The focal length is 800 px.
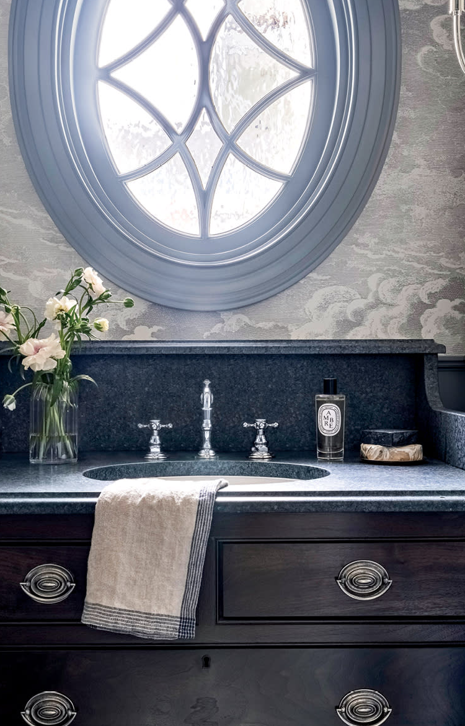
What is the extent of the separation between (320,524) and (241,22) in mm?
1398

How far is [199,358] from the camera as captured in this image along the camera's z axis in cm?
190

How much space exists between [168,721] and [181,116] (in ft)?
4.83

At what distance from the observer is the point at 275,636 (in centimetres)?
125

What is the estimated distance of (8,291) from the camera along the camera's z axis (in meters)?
1.93

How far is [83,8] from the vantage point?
205 centimetres

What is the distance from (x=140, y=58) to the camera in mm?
2100

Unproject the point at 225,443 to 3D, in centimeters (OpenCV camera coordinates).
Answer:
(-2, 19, 189)

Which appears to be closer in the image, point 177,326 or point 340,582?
point 340,582

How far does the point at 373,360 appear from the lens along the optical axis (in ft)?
6.26

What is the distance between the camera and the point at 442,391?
6.45ft

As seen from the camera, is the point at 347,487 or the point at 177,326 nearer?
the point at 347,487

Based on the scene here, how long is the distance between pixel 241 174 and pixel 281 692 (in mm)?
1313

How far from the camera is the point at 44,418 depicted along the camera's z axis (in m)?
1.72

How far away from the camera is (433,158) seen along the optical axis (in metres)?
2.00

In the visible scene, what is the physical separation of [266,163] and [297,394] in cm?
62

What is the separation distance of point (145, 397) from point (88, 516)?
2.15 feet

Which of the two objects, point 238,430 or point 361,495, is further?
point 238,430

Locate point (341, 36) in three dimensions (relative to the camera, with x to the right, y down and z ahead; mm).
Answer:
(265, -792, 2023)

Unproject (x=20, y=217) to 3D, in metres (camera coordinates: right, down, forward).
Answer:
(-0.51, -0.35, 1.95)

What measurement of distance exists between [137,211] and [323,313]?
523mm
